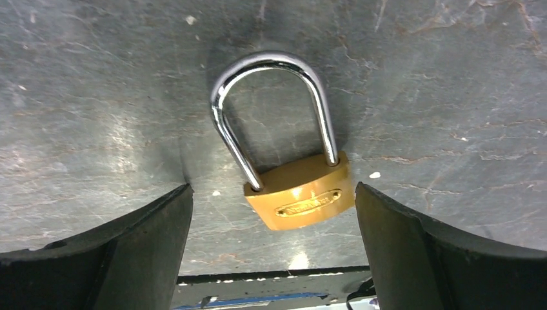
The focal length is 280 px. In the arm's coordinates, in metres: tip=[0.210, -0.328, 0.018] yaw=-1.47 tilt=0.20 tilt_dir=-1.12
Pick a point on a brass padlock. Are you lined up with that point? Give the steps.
Brass padlock: pixel (297, 195)
Spot straight below the gripper: (274, 190)
Gap right in the picture ≈ 0.010 m
Gap up in the picture ≈ 0.001 m
Picture right, in the arm's axes = (cos(yaw), sin(yaw)) = (cos(-1.47), sin(-1.47)) = (0.101, -0.995)
Picture up, in the arm's axes = (-sin(yaw), cos(yaw)) = (0.995, 0.101)
Move = gap right * picture right + gap up * picture up = 0.010 * (0.101, -0.995) + 0.001 * (0.995, 0.101) = (0.002, -0.010) m
Target = tip + move = (0.210, -0.328) + (0.002, -0.010) = (0.212, -0.338) m
Distance to move = sqrt(0.002^2 + (-0.010)^2) = 0.010 m
Lined up (within 0.02 m)? 0.010 < 0.02, so yes
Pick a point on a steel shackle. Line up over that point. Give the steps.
Steel shackle: pixel (262, 61)
Spot straight below the gripper: (274, 190)
Gap right in the picture ≈ -0.004 m
Gap up in the picture ≈ 0.072 m
Picture right, in the arm's axes = (cos(yaw), sin(yaw)) = (cos(-1.47), sin(-1.47)) = (0.101, -0.995)
Picture up, in the arm's axes = (-sin(yaw), cos(yaw)) = (0.995, 0.101)
Move = gap right * picture right + gap up * picture up = -0.004 * (0.101, -0.995) + 0.072 * (0.995, 0.101) = (0.071, 0.011) m
Target = tip + move = (0.210, -0.328) + (0.071, 0.011) = (0.281, -0.317) m
Distance to move = sqrt(0.071^2 + 0.011^2) = 0.072 m
Lined up to begin with (within 0.02 m)? 0.072 >= 0.02, so no
